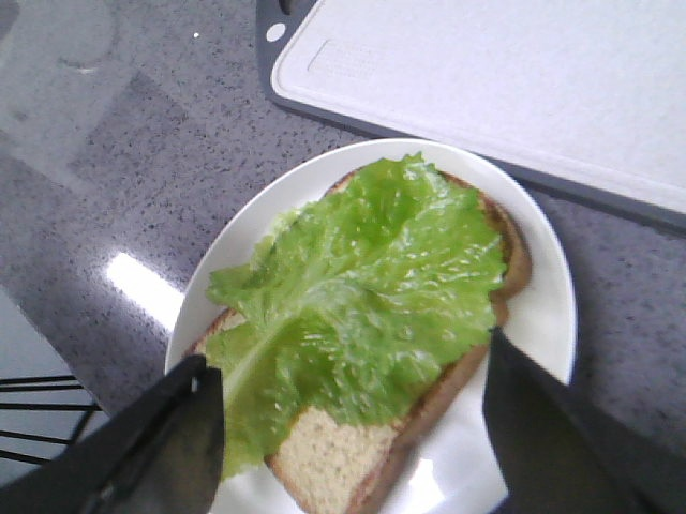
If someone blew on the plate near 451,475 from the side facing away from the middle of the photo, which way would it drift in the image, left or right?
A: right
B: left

B

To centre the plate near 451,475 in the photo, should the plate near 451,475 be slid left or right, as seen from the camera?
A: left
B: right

A

